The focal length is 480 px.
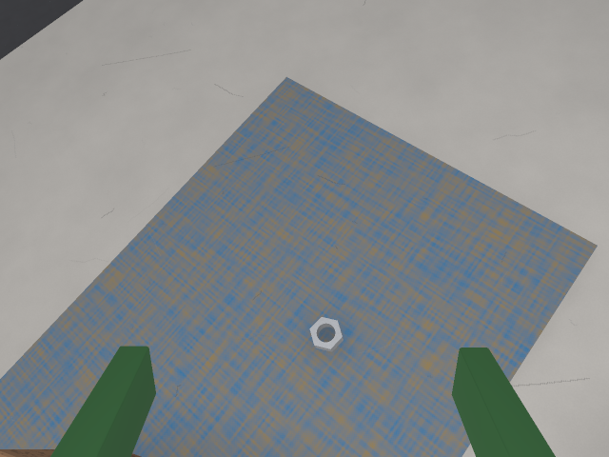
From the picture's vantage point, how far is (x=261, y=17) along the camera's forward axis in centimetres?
38.5

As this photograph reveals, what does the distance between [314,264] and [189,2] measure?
26.6 centimetres

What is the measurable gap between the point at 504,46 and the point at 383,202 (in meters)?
0.149

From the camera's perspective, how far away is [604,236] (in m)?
0.268

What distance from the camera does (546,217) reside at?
0.278 meters

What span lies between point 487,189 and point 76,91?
0.321 metres

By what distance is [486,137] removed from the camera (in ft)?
1.006

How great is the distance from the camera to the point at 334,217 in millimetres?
298

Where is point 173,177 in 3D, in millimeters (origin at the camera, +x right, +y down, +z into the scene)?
(-91, -36, 333)

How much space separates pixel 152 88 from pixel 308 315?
0.730 ft

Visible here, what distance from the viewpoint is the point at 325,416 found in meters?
0.251

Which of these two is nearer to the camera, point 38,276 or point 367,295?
point 367,295

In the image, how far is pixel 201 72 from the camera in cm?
37.0

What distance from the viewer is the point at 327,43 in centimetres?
36.2

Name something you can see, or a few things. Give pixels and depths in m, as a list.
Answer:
- nut [321, 326]: 0.264 m

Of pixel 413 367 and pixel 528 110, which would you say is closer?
pixel 413 367

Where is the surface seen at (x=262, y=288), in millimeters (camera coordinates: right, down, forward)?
(-25, 36, 286)

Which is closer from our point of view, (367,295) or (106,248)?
(367,295)
